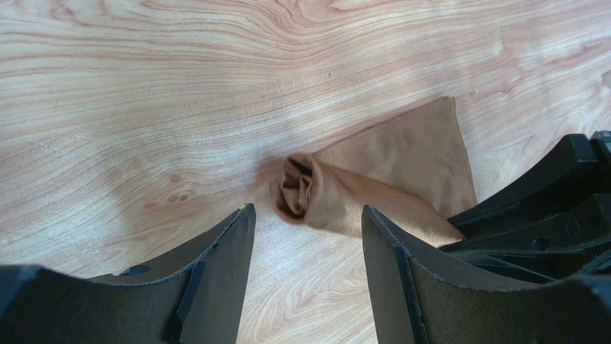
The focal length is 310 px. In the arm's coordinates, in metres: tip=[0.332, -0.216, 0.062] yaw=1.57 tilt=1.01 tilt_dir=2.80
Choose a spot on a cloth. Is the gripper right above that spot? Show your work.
Cloth: pixel (395, 168)
Going straight down, the gripper lands at: (268, 208)
Gap right in the picture: about 0.107 m
Gap up in the picture: about 0.029 m
Picture right, in the arm's axes = (cos(yaw), sin(yaw)) = (cos(1.57), sin(1.57)) = (0.001, 1.000)
Picture up, in the arm's axes = (-sin(yaw), cos(yaw)) = (-1.000, 0.001)
Move = gap right * picture right + gap up * picture up = 0.107 * (0.001, 1.000) + 0.029 * (-1.000, 0.001) = (-0.029, 0.107) m
Target = tip + move = (0.332, -0.216) + (-0.029, 0.107) = (0.303, -0.109) m
Distance to move = sqrt((-0.029)^2 + 0.107^2) = 0.111 m
Lined up (within 0.02 m)? 0.111 >= 0.02, so no
